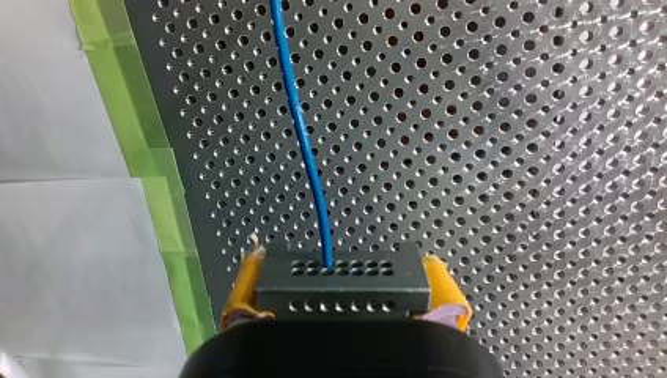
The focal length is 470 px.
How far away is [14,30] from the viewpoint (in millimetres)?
423

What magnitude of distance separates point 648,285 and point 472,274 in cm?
14.9

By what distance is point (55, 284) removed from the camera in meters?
0.548

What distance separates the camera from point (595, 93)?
0.363m

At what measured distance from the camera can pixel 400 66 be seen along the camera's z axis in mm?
379

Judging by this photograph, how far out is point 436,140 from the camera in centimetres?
39.7

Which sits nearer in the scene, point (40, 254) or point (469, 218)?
point (469, 218)

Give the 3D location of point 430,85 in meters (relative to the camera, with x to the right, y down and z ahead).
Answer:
(0.076, -0.093, 0.381)

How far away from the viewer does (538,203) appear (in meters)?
0.404

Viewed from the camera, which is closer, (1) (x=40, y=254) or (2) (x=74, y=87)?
(2) (x=74, y=87)

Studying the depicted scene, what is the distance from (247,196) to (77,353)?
1.122ft

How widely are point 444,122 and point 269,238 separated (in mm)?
198

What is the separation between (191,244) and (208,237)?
2.2cm

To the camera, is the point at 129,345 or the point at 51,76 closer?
the point at 51,76

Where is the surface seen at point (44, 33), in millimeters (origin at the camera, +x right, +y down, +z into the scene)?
(-257, -149, 419)

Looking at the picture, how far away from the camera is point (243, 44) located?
0.394 metres

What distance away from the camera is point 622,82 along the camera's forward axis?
1.172 ft

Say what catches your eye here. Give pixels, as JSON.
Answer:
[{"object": "connector", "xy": [343, 282]}, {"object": "blue cable", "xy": [304, 134]}]
